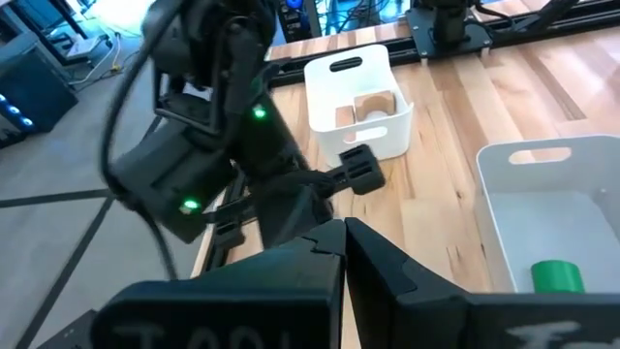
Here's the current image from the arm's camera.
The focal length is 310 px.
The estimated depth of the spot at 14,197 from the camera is 2132 mm.
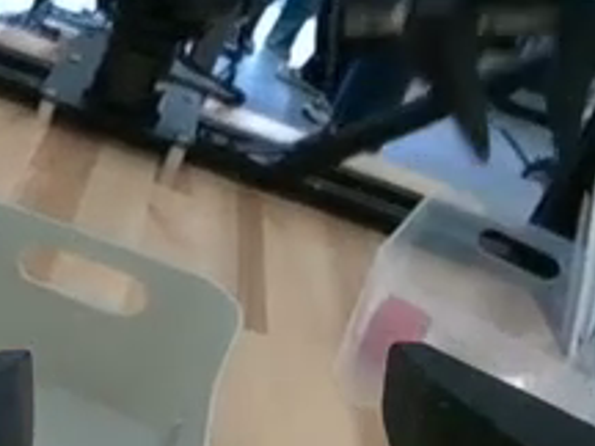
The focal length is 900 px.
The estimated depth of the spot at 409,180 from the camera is 816 mm.
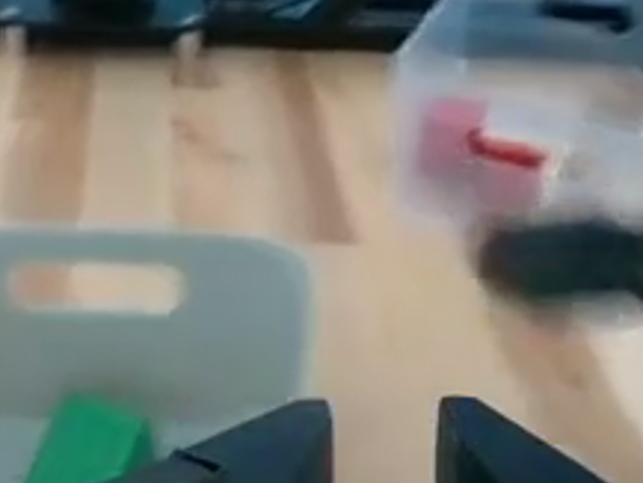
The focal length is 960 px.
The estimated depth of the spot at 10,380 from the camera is 329 mm.
